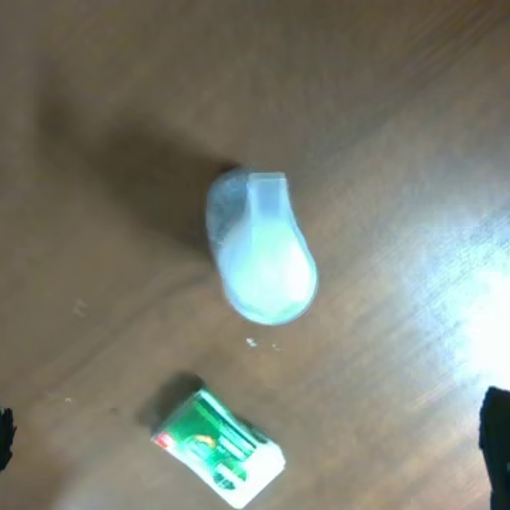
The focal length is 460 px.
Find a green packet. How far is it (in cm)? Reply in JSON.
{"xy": [224, 451], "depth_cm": 33.7}
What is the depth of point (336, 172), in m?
0.329
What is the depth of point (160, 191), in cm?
33.2
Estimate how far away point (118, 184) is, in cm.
33.2
